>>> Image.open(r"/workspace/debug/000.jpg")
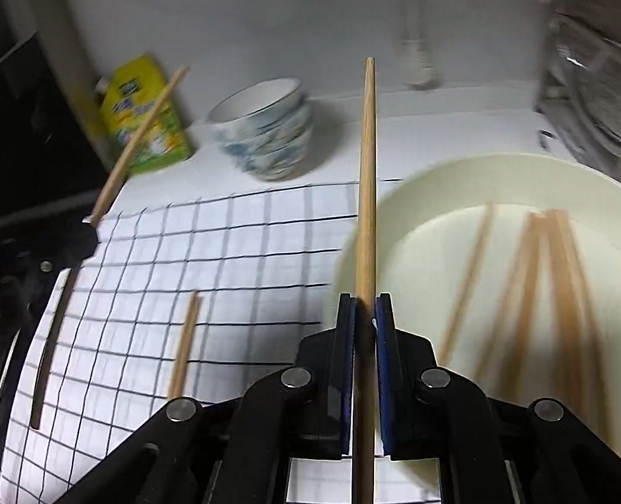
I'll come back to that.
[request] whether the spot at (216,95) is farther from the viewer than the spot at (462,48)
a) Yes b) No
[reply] a) Yes
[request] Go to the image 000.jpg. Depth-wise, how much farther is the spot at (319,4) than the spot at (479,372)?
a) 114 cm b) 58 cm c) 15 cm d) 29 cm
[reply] c) 15 cm
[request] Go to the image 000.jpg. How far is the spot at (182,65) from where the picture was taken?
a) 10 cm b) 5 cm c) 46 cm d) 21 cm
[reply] c) 46 cm
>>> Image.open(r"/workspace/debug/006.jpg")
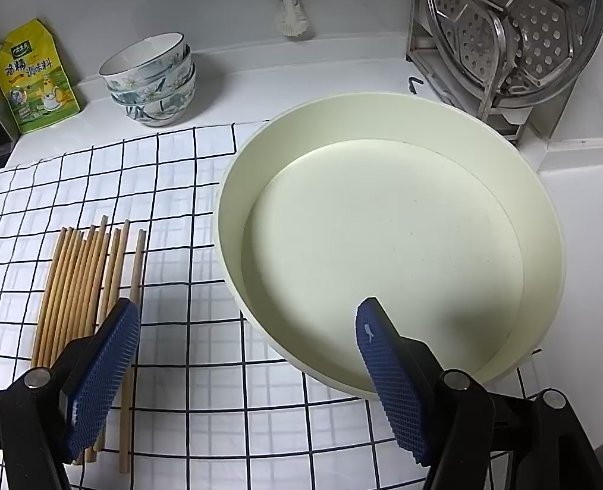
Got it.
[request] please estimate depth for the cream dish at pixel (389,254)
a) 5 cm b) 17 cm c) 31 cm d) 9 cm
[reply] c) 31 cm
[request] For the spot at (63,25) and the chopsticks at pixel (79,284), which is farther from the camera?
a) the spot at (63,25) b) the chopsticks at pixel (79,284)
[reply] a) the spot at (63,25)
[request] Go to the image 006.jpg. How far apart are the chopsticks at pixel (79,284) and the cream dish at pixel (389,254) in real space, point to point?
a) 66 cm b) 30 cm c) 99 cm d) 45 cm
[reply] b) 30 cm
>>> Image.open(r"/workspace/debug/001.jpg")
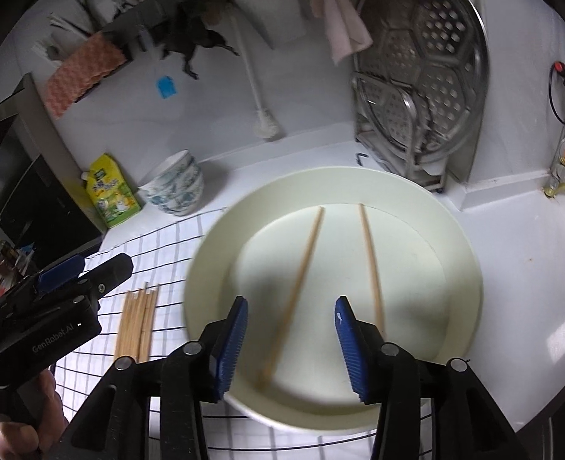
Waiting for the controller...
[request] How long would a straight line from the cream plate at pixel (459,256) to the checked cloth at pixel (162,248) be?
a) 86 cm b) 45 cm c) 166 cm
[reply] b) 45 cm
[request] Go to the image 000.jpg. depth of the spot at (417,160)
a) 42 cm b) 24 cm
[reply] a) 42 cm
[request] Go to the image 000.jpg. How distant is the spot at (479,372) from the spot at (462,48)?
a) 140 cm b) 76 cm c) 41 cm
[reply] c) 41 cm
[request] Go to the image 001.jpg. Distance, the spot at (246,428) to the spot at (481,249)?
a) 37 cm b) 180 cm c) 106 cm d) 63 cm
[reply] a) 37 cm
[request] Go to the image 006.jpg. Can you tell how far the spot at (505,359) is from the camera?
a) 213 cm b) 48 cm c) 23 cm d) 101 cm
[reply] c) 23 cm
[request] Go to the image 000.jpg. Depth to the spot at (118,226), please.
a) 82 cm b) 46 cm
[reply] b) 46 cm
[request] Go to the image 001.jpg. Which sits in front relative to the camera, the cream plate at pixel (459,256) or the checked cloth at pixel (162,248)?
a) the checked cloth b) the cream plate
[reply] b) the cream plate
